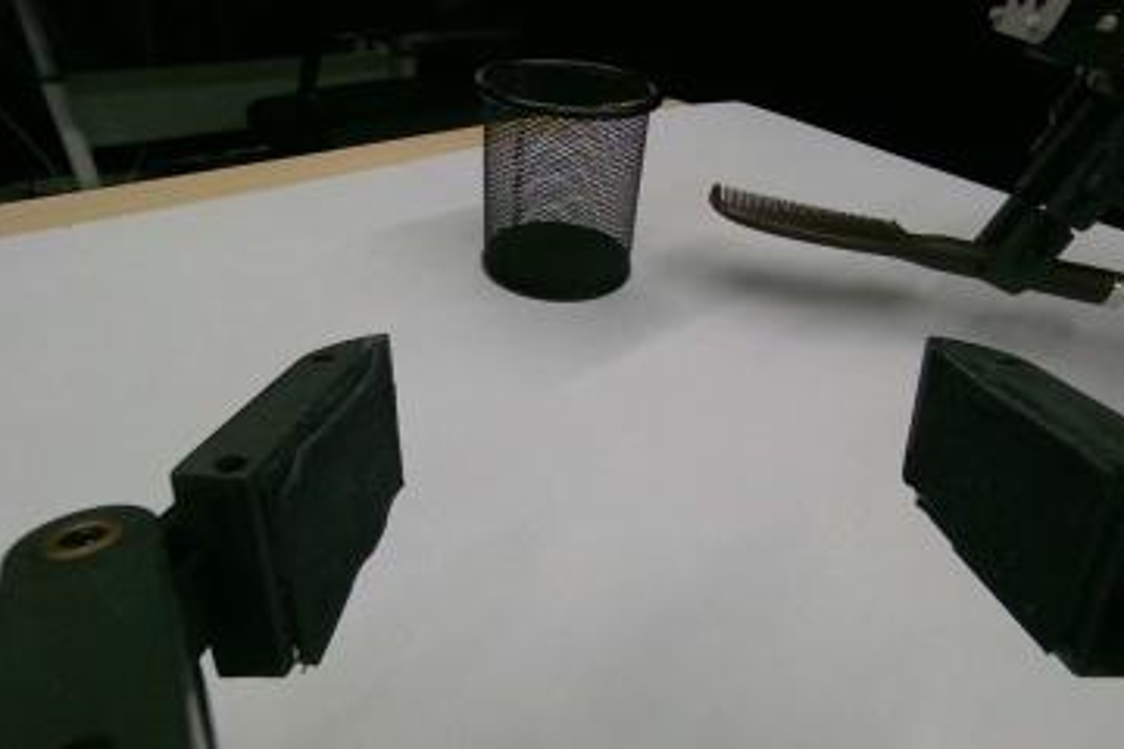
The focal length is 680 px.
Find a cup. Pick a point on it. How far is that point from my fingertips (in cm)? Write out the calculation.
Where the fingertips would meet: pixel (670, 414), depth ~ 11.2 cm
Cup: pixel (541, 107), depth ~ 29.0 cm
Ahead = object depth - fingertip depth = 29.0 - 11.2 = 17.8 cm
Right of the fingertips ~ -3.8 cm
Down from the fingertips ~ -12.1 cm
Straight-line distance = sqrt(ahead**2 + right**2 + down**2) = sqrt(17.8**2 + (-3.8)**2 + (-12.1)**2) = 21.9 cm
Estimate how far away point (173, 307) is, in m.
0.313
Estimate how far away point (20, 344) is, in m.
0.279
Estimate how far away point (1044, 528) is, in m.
0.078
